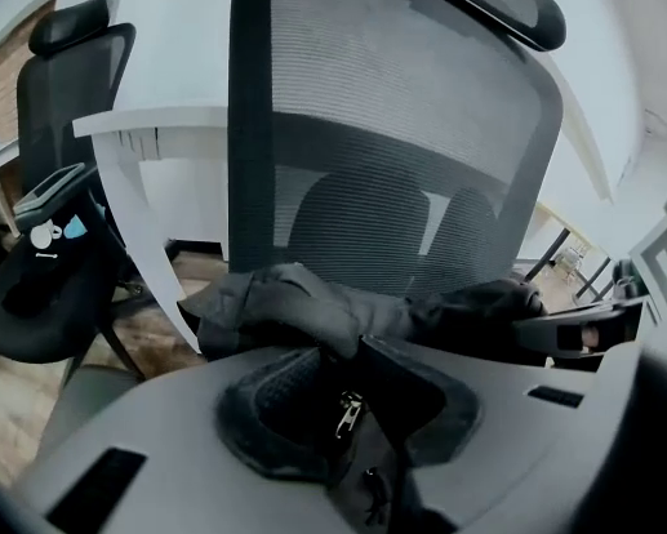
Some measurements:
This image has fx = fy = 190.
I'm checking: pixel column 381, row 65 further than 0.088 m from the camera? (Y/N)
Y

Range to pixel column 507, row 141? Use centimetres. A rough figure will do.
21

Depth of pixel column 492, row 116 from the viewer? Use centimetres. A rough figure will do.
19

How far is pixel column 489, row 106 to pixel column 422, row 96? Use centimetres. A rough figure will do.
13

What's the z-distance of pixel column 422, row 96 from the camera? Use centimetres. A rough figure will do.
17

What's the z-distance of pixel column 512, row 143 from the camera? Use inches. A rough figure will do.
8

